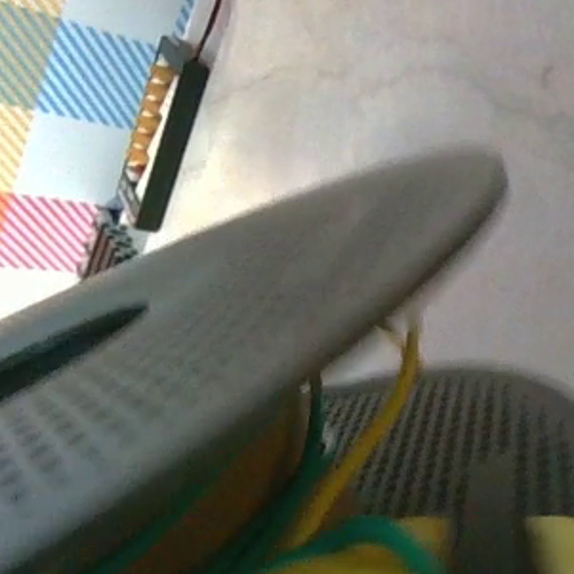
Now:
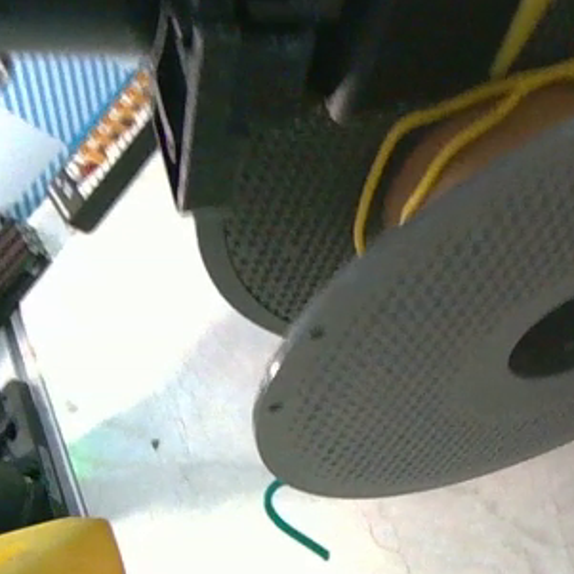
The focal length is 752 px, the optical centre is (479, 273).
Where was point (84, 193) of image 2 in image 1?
[140, 195]
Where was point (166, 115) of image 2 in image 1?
moved
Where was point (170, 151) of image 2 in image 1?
moved
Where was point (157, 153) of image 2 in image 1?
[189, 143]
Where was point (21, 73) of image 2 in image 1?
[71, 82]
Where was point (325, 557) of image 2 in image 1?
out of view
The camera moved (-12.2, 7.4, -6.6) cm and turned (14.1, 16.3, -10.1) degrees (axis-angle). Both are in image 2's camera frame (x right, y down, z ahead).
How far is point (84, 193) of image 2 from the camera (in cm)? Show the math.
In image 1: (140, 195)
Lens distortion: small
Corrected for the turn = (140, 195) rotated by (-14.1, -16.3, 10.1) degrees = (-154, 293)
Shift in x = -154 - 84 = -238 px
Pixels from centre = -154 - 479 = -633 px
Depth = (focal length * move right - pixels from centre * move ahead) / shift = (752 * (-12.2) - (-633) * (-6.6)) / (-238) = (-9174.4 - 4177.8) / (-238) = -13352.2 / (-238) = 56.1 cm
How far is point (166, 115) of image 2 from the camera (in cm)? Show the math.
In image 1: it moved, so can't triangulate
Depth ~ 13.8 cm
